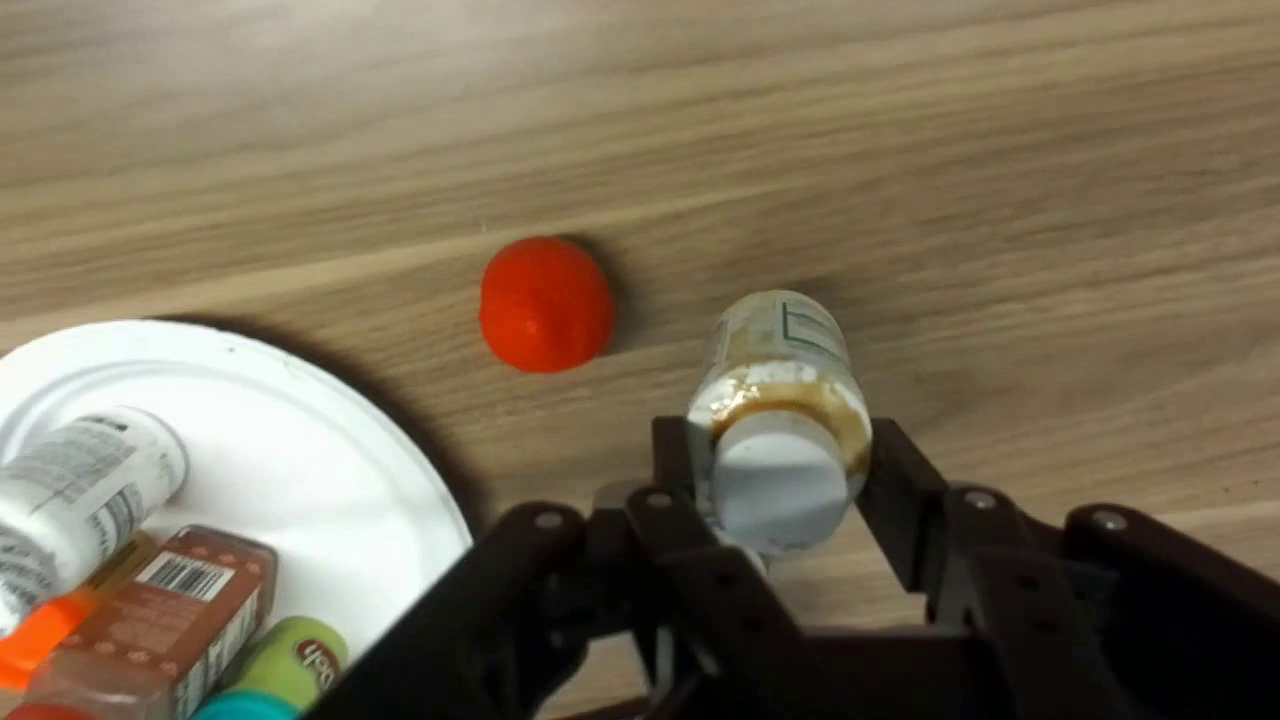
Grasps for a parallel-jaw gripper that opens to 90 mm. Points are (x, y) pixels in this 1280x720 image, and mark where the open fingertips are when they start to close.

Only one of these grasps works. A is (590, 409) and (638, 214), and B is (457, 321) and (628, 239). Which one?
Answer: B

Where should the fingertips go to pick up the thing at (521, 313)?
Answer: [[461, 244], [640, 344]]

